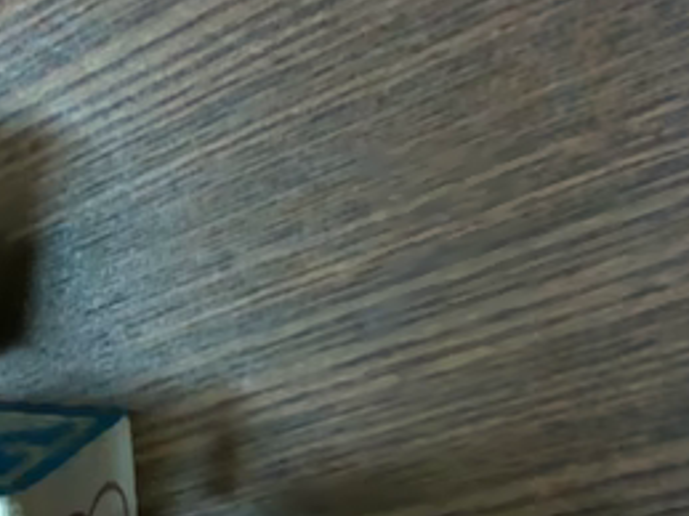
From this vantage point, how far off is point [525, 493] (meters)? Approx. 0.102 meters.
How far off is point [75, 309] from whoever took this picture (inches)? Approx. 4.3 inches.
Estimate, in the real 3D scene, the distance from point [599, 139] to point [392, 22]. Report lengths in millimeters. Approx. 25 millimeters.
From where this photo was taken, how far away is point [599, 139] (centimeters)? Approx. 9.6 centimeters.
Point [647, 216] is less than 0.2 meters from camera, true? Yep.
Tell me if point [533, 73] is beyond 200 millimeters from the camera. Nope.
